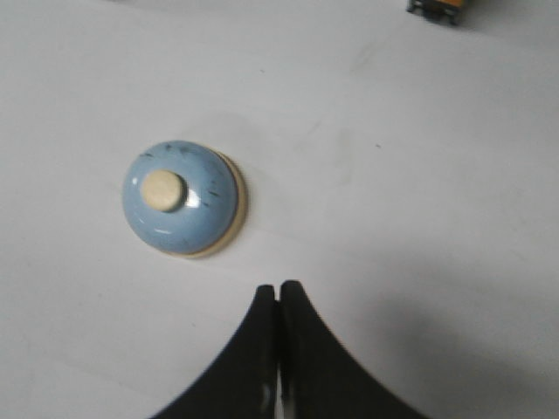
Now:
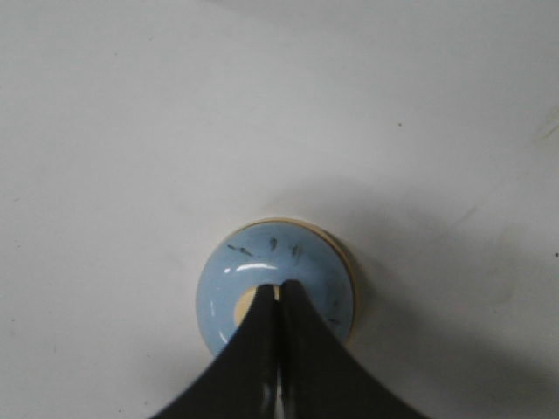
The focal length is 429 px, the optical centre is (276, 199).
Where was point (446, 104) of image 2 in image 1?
[293, 54]
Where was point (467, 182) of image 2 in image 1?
[313, 105]
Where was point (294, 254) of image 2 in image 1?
[182, 152]
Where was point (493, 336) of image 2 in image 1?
[340, 208]
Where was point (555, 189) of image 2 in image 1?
[371, 102]
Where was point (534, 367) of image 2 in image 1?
[371, 226]
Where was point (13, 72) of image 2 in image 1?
out of view
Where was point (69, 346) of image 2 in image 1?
[39, 261]
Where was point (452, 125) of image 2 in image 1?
[299, 68]
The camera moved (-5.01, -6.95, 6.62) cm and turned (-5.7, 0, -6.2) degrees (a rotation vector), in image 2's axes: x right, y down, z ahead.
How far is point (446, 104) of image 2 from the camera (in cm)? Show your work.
Match in image 1: (293, 54)
Lens distortion: small
Without the rotation = (293, 54) rotated by (5.7, 0, 6.2) degrees = (312, 8)
Parallax in x = 312 - 446 = -134 px
Pixels from centre = 312 - 276 = 36 px
Depth = (focal length * move right - pixels from centre * move ahead) / parallax = (429 * (-5.01) - 36 * 6.62) / (-134) = (-2149.29 - 238.32) / (-134) = -2387.61 / (-134) = 17.8 cm
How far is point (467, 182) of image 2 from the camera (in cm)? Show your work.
Match in image 1: (313, 105)
Lens distortion: small
Without the rotation = (313, 105) rotated by (5.7, 0, 6.2) degrees = (327, 64)
Parallax in x = 327 - 467 = -140 px
Pixels from centre = 327 - 276 = 51 px
Depth = (focal length * move right - pixels from centre * move ahead) / parallax = (429 * (-5.01) - 51 * 6.62) / (-140) = (-2149.29 - 337.62) / (-140) = -2486.91 / (-140) = 17.8 cm
